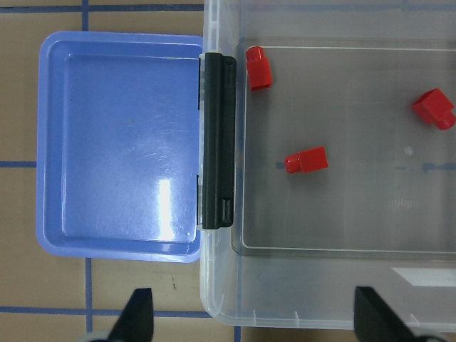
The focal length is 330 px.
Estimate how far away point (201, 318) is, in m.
0.521
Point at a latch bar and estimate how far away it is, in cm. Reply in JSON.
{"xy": [215, 142], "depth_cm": 33.7}
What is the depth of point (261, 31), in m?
0.499
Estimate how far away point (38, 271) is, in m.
0.527
